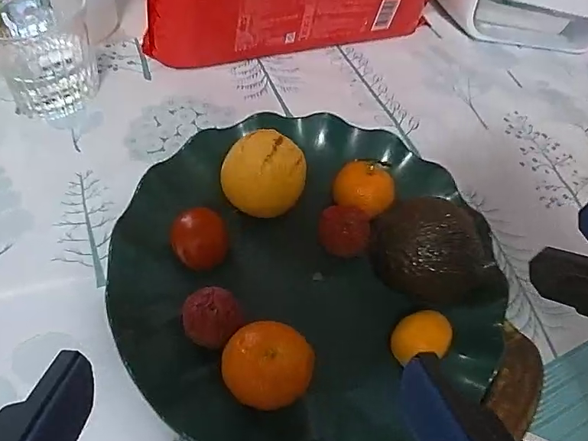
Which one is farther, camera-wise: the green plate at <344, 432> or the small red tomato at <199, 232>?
Looks like the small red tomato.
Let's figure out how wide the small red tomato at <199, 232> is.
About 3.3 centimetres.
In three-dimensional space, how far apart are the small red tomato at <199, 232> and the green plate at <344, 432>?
Somewhere around 13.7 centimetres.
